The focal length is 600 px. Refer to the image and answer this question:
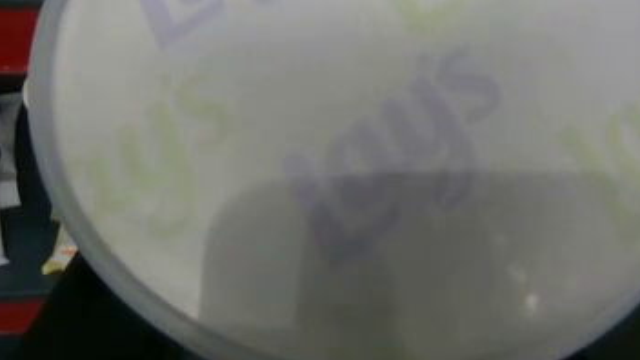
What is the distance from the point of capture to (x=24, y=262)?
667mm

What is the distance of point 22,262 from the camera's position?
2.188 ft

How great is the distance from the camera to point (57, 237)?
693mm

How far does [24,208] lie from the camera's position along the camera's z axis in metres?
0.701

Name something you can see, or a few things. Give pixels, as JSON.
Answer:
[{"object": "clear-lidded can", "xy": [368, 99]}]
